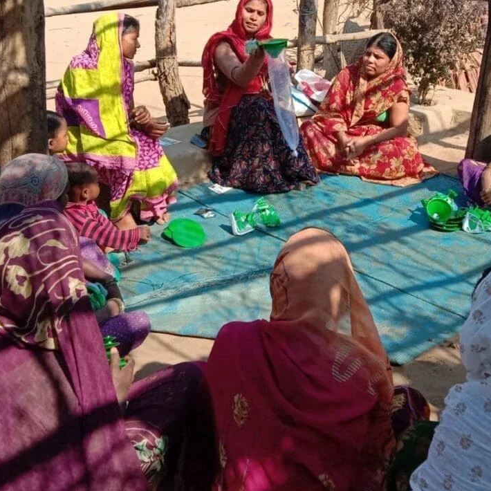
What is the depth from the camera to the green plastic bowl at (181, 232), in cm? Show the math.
Edge pixels: (162, 235), (206, 235)
Actual size parallel to the image plane: about 24.3 cm
Apparent size = 206 - 162 = 44 px
Focal length: about 780 px
Depth = focal length * actual size / apparent size = 780 * 24.3 / 44 = 430.8 cm
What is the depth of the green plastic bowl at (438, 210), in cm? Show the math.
Edge pixels: (424, 208), (457, 208)
Actual size parallel to the image plane: about 19.6 cm
Apparent size = 457 - 424 = 33 px
Depth = focal length * actual size / apparent size = 780 * 19.6 / 33 = 463.3 cm
